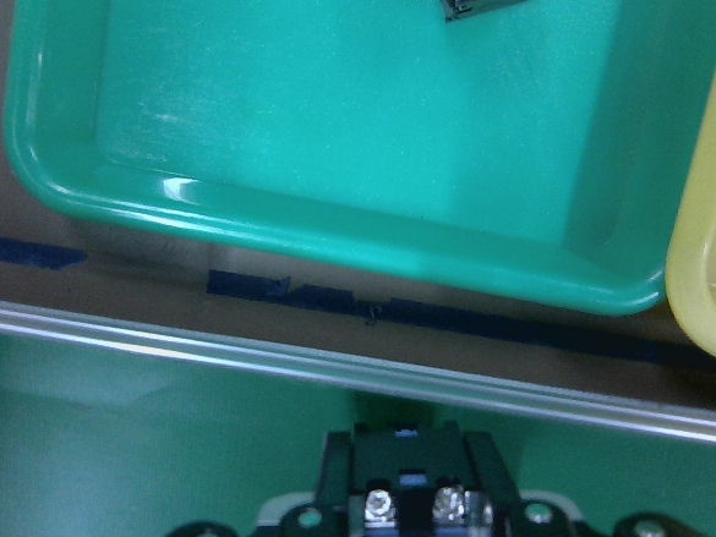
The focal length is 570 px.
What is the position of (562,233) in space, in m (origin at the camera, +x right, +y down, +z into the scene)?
(0.081, -0.014, 0.224)

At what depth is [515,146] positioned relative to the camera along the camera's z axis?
21.9 cm

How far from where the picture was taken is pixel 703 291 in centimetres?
19.9

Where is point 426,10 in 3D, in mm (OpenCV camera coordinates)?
(26, -97, 212)

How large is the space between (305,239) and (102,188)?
7.6cm

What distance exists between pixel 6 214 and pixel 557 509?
226 mm

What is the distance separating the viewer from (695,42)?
199mm

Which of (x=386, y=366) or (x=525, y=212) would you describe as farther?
(x=525, y=212)

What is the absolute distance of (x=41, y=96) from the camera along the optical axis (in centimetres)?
20.0

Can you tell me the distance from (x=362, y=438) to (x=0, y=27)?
20.8cm

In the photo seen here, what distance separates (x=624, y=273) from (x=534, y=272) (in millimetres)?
36

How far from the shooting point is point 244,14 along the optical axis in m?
0.213

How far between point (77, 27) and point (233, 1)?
56 mm

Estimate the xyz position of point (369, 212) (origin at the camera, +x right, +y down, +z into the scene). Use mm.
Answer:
(4, -22, 223)

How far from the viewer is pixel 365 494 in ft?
0.402

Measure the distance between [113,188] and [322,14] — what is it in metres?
0.101

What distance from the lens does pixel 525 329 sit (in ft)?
0.765

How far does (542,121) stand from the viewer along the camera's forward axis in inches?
8.56

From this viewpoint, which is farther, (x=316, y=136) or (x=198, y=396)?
(x=316, y=136)

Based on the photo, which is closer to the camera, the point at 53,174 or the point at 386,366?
the point at 386,366

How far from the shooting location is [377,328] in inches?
8.95
